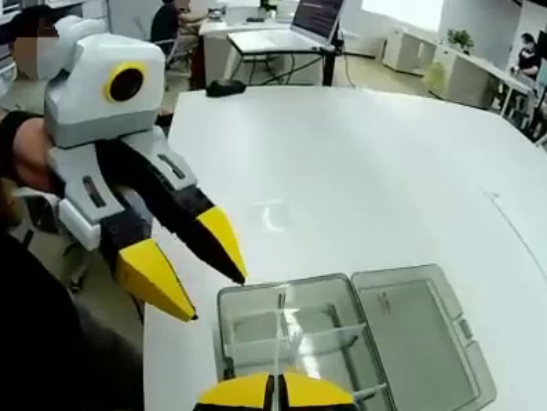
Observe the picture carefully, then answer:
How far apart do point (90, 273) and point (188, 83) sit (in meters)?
2.65

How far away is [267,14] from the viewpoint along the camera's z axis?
2416mm

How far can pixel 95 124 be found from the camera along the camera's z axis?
0.487 feet

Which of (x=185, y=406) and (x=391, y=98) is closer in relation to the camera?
(x=185, y=406)

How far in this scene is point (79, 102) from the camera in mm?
130

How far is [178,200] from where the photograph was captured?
173 mm

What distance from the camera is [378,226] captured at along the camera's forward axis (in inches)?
14.58

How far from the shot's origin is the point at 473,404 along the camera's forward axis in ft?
0.55

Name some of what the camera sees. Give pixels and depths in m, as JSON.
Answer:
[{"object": "divider", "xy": [283, 328], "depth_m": 0.257}]

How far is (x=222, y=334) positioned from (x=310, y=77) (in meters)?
1.68

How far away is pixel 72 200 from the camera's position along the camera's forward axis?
0.421ft

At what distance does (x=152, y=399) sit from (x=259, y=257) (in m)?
0.19

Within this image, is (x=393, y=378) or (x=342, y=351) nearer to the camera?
(x=393, y=378)

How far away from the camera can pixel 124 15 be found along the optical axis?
10.819 ft

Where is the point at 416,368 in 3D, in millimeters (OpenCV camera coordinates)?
(131, 141, 208)

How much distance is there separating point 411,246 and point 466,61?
4.14 metres

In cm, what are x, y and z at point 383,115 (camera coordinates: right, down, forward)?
(27.2, -23.1, 66.9)

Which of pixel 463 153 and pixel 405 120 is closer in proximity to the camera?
pixel 463 153
